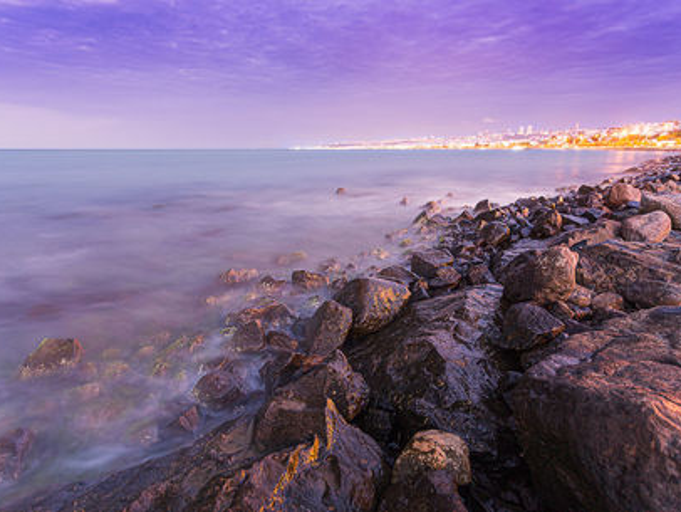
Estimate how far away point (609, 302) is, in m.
3.705
